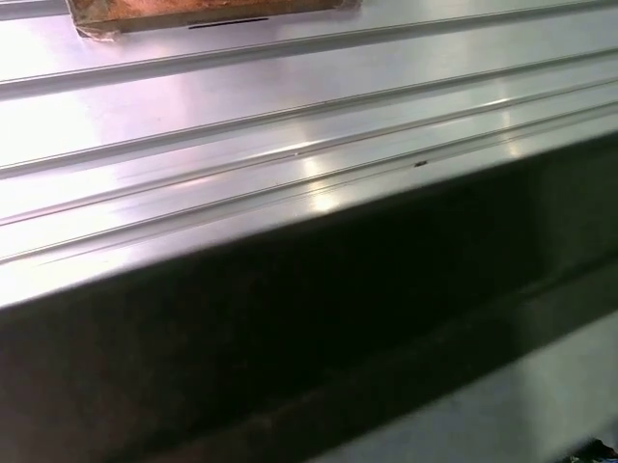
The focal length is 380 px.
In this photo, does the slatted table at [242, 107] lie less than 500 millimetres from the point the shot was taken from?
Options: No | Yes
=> Yes
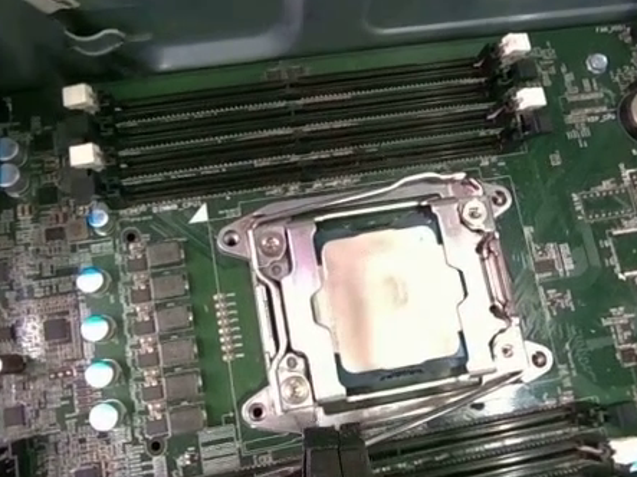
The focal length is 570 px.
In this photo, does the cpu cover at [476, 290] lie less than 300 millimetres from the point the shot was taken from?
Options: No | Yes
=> Yes
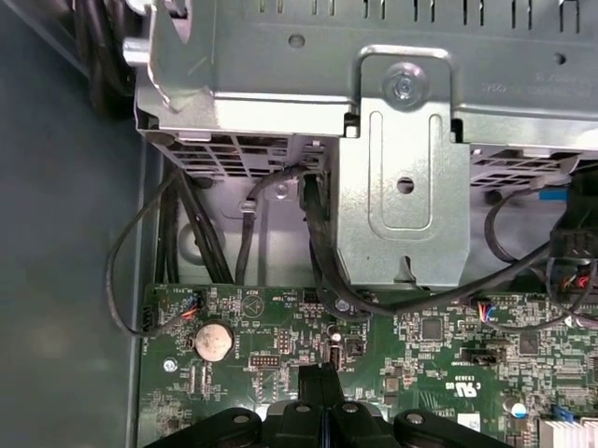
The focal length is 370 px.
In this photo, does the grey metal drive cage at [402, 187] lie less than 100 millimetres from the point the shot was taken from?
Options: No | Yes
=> No
